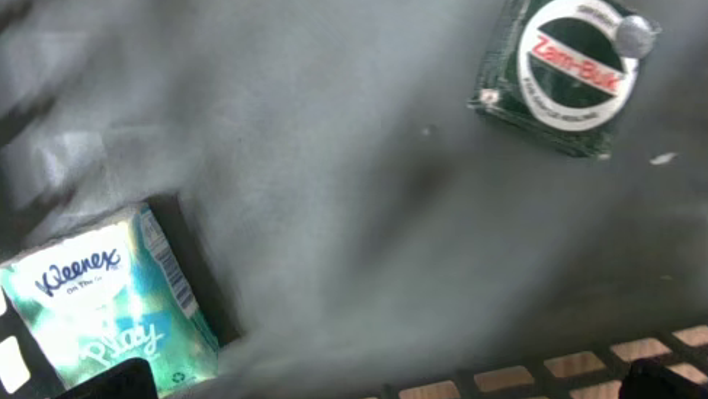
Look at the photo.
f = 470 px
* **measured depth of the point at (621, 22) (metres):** 0.196
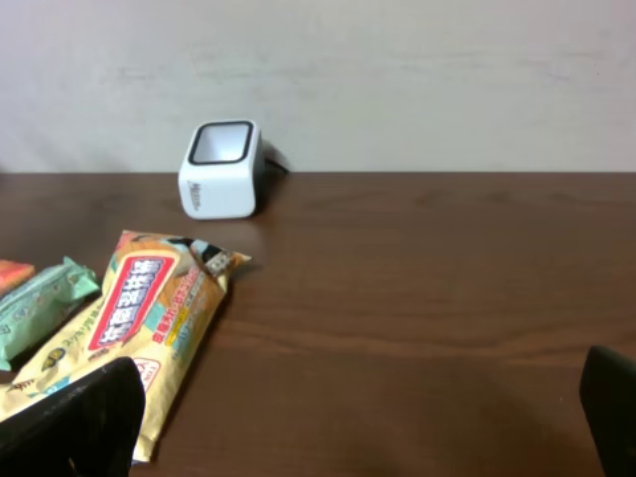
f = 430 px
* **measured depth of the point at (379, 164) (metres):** 0.605
